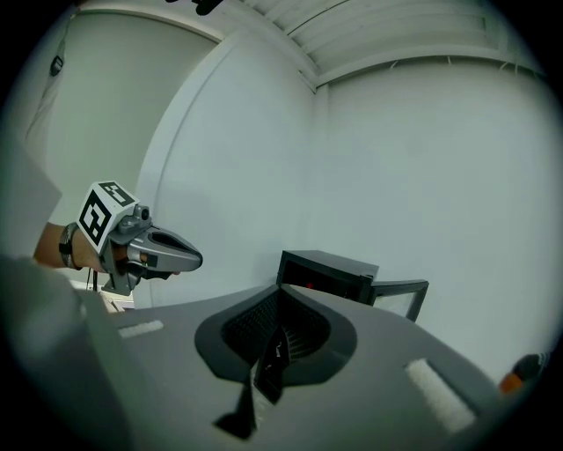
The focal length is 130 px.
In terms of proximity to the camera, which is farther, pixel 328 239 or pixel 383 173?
pixel 328 239

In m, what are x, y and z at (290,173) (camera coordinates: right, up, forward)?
(0.042, 0.264, 0.679)

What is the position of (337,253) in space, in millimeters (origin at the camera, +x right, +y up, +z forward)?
(254, -141, 587)

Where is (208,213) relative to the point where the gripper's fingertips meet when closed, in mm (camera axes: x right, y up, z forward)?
(-279, 89, 362)

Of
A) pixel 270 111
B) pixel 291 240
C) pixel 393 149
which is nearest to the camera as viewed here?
pixel 393 149

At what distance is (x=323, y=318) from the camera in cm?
6.3

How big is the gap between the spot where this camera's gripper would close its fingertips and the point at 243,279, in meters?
0.589

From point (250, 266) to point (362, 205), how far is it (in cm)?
58.8

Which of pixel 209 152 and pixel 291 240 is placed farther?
pixel 291 240

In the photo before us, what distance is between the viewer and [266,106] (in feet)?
1.691

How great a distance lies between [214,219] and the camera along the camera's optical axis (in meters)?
0.488

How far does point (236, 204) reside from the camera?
0.533 metres

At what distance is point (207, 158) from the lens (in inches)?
16.84

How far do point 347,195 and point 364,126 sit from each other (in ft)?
1.189

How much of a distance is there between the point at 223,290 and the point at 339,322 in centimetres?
64.2

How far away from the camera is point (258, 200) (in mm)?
593

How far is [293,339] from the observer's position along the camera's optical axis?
0.081 metres

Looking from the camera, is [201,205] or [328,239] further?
[328,239]

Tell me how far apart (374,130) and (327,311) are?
73.7cm

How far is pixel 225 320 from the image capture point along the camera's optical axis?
0.058m

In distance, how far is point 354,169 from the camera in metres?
0.551

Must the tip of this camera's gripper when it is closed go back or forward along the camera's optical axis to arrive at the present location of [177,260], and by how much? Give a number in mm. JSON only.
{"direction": "forward", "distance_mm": 42}

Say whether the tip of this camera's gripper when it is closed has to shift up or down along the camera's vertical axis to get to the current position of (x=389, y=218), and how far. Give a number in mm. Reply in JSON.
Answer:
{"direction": "up", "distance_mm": 72}

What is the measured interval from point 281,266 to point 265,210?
27.2cm

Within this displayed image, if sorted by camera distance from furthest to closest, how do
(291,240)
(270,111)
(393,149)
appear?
(291,240) → (270,111) → (393,149)

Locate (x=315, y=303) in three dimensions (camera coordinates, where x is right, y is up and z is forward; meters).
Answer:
(0.021, -0.052, 0.078)

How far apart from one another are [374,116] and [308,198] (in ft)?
1.813
